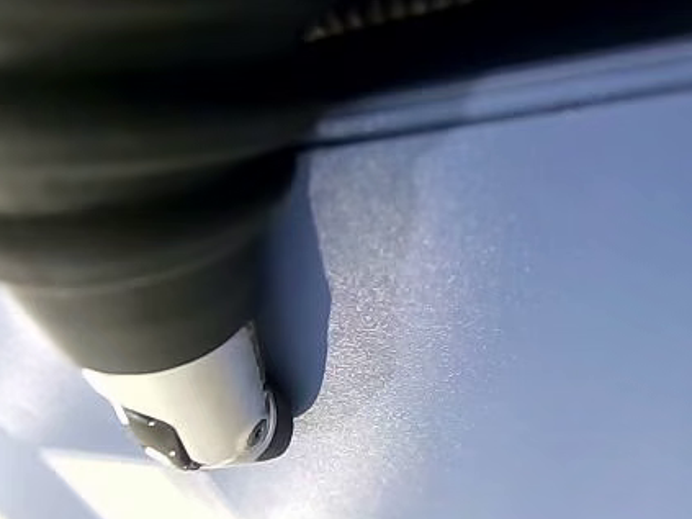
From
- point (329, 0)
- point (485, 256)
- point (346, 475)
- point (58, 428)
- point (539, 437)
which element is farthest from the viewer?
point (58, 428)

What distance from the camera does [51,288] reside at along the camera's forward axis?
8.1 cm

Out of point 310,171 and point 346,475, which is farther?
point 346,475

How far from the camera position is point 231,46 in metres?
0.067

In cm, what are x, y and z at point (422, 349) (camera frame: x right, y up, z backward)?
(1.7, -1.9, -10.9)

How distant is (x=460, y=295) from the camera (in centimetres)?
9.8

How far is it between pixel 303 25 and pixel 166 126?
0.073 feet

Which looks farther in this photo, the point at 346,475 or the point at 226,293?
the point at 346,475

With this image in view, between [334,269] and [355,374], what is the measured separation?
0.031 metres

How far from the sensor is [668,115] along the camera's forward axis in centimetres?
7.9

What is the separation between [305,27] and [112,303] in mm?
50

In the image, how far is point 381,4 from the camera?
0.089m

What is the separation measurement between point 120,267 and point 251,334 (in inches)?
1.17

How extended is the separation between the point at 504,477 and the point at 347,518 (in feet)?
0.238

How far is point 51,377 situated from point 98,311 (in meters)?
0.139

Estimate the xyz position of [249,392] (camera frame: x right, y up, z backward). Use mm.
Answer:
(-20, -27, -103)

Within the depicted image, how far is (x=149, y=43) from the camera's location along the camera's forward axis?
6.3cm

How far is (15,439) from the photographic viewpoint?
0.237 meters

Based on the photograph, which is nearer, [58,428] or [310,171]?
[310,171]

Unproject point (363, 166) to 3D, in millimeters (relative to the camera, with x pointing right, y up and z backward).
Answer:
(3, 16, -93)

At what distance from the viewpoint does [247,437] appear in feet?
0.360

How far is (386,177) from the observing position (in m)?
0.092

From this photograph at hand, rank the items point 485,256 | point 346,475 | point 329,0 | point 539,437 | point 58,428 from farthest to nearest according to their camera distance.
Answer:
point 58,428, point 346,475, point 539,437, point 485,256, point 329,0
